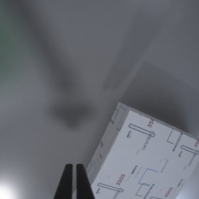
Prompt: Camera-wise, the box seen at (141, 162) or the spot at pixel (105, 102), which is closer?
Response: The box seen at (141, 162)

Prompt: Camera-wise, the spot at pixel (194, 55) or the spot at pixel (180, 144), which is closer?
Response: The spot at pixel (180, 144)

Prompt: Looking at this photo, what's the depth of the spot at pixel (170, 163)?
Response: 17.3 centimeters

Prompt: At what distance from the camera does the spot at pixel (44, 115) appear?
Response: 18.5 centimeters

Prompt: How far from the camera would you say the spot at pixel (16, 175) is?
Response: 19.1 centimeters

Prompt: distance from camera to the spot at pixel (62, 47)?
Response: 17.8 centimeters

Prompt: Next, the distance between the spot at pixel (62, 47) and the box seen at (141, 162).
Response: 13.5 centimeters

